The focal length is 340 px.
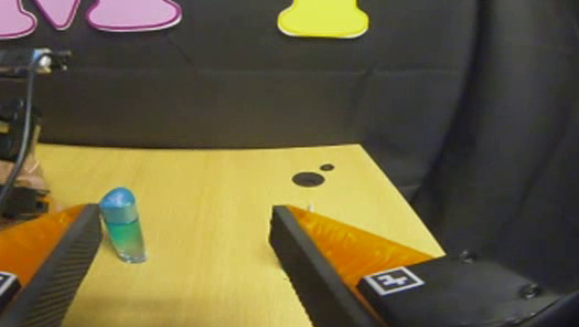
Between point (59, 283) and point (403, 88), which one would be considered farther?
point (403, 88)

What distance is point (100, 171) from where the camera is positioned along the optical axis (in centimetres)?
52.7

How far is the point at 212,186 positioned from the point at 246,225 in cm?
11.9

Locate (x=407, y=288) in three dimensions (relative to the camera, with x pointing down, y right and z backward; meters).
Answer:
(0.042, 0.038, -0.083)

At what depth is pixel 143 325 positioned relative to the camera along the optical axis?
0.282m

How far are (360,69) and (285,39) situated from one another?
6.38 inches

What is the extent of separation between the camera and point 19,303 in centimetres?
5.7

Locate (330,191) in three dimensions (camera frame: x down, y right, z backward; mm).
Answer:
(55, 71, -554)

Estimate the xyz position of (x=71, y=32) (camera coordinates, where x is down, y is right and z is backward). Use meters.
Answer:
(-0.231, -0.339, -0.407)

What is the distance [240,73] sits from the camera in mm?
536

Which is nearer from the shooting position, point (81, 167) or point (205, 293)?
point (205, 293)

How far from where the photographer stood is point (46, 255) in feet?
0.277

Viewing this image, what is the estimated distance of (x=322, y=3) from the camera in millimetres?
483

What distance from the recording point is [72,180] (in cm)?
48.9

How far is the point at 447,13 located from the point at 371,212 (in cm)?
45.6

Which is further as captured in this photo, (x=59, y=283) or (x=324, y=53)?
(x=324, y=53)

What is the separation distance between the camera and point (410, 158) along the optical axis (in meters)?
0.793

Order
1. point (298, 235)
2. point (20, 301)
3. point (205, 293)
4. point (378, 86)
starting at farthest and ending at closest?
point (378, 86) > point (205, 293) > point (298, 235) > point (20, 301)

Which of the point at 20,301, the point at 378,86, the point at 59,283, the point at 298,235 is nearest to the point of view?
the point at 20,301

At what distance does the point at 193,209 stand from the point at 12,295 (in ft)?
1.402

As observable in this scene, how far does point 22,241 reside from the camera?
3.45 inches

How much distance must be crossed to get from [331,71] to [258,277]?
1.322 ft

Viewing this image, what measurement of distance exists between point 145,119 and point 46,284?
21.43 inches
